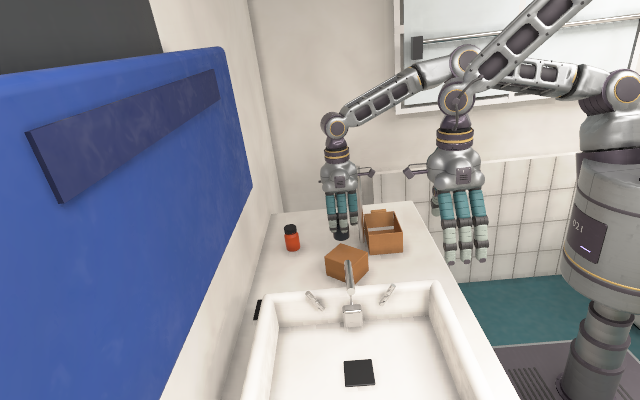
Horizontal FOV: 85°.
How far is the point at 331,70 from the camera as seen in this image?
198.6cm

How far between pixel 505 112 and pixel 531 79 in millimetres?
1126

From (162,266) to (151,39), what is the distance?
1.310 ft

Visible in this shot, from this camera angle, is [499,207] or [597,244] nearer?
[597,244]

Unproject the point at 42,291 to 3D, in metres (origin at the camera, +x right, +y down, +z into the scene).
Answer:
(-0.209, 0.069, 0.265)

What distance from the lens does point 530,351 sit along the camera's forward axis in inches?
64.55

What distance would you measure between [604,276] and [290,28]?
175.3cm

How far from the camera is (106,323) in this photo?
1.086 ft

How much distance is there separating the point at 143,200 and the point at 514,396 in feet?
3.150

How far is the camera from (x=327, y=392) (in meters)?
0.914

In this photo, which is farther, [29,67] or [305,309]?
[305,309]

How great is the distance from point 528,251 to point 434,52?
4.914ft

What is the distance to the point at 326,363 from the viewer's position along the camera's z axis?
3.261 feet

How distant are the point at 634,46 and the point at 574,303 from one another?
1520 mm

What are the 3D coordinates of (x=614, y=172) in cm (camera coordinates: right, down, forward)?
(84.9, -7.9, 101.2)

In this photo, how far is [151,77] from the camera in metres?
0.463

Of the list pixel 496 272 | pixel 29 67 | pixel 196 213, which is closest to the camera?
pixel 29 67

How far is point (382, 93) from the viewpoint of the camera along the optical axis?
1.072 m

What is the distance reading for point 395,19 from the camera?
5.933 feet

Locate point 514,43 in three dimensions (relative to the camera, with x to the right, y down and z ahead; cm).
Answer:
(38.5, -31.0, 69.5)

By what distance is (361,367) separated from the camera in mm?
963

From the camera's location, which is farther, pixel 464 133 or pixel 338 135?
pixel 338 135

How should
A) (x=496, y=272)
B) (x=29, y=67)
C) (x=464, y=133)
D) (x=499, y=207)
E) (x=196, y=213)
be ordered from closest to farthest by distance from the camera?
(x=29, y=67)
(x=196, y=213)
(x=464, y=133)
(x=499, y=207)
(x=496, y=272)
